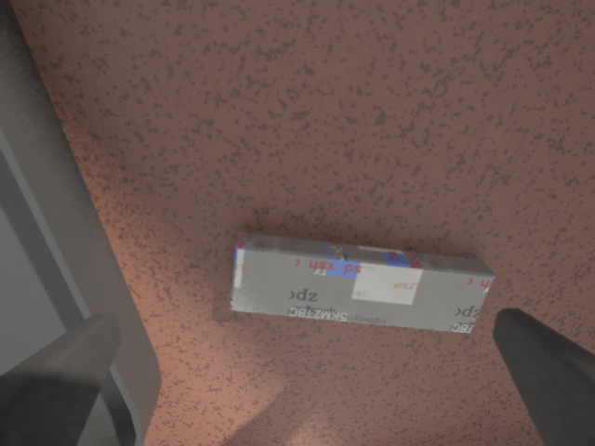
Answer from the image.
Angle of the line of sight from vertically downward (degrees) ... 26°
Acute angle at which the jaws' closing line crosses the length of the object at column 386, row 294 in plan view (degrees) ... 10°
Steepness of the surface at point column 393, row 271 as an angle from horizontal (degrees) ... 0°
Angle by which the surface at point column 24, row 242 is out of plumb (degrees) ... 90°
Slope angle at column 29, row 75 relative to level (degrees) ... 90°
